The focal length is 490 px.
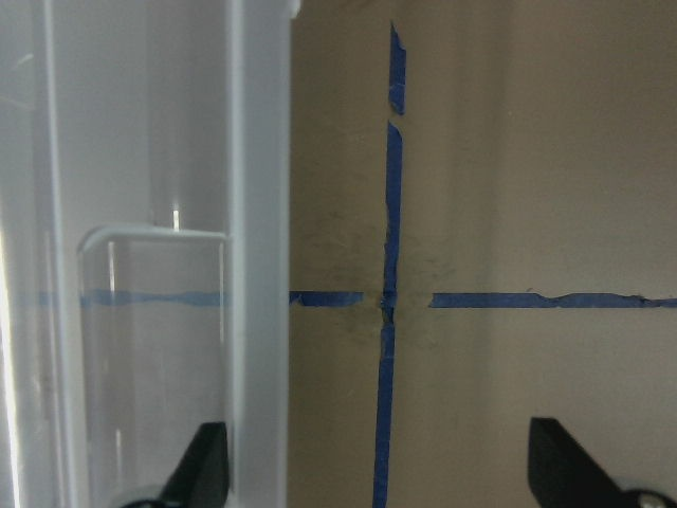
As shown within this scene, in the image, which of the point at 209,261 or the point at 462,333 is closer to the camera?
the point at 209,261

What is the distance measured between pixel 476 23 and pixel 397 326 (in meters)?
0.198

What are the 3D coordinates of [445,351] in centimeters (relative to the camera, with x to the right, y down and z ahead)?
(6.8, 6.8, 33.0)

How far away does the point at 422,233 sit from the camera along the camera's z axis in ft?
1.043

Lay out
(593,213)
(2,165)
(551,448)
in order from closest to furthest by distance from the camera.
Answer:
(551,448) < (2,165) < (593,213)

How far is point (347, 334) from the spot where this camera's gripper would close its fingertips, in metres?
0.164

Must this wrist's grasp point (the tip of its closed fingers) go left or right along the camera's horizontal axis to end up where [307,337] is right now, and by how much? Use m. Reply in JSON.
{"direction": "left", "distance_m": 0.035}

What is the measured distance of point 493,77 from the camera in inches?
12.14

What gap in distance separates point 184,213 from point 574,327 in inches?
10.63

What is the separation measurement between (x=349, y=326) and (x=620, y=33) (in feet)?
0.841

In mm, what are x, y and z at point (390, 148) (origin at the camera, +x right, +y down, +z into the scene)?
(29, -64, 309)

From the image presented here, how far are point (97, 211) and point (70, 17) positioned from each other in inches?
4.46

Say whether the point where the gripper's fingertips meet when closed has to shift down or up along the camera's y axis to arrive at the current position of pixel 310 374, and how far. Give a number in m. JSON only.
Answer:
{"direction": "down", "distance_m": 0.022}

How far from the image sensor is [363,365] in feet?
1.071

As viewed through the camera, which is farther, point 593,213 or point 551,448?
point 593,213

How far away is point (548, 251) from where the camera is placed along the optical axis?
32.6 cm

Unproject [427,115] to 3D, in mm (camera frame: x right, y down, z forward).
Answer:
(52, -85, 308)

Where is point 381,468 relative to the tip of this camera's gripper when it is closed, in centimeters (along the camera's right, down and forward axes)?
(1.4, 9.0, 17.8)

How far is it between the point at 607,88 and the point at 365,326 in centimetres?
22.0

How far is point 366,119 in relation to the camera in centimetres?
30.6

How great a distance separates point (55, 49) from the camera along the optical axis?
0.935ft

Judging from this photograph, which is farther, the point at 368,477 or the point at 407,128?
the point at 368,477

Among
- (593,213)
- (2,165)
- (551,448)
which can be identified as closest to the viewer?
(551,448)

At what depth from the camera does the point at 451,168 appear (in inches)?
12.36

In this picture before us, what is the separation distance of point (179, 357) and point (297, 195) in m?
0.127

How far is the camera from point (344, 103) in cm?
30.3

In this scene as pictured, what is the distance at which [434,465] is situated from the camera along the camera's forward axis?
0.340m
